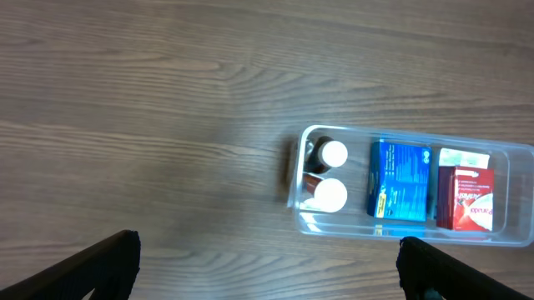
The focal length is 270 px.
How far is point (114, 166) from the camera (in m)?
0.389
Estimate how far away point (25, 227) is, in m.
0.375
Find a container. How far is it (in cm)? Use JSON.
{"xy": [355, 217], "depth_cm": 42.2}
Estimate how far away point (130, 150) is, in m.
0.392
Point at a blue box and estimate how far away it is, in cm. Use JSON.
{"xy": [399, 171], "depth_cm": 39.4}
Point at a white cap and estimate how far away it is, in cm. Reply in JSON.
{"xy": [332, 150], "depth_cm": 30.2}
